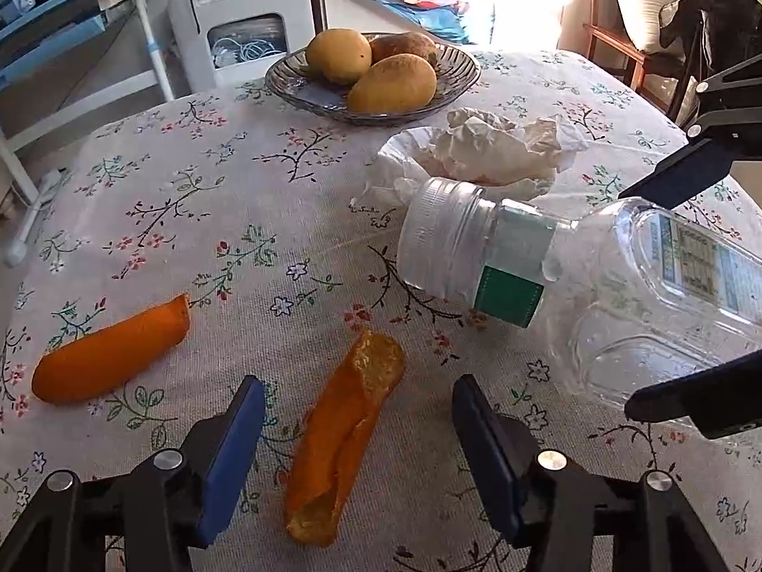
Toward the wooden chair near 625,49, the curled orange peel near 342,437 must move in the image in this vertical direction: up.
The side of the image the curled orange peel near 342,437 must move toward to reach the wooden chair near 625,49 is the right.
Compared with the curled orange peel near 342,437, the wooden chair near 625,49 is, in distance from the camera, farther.
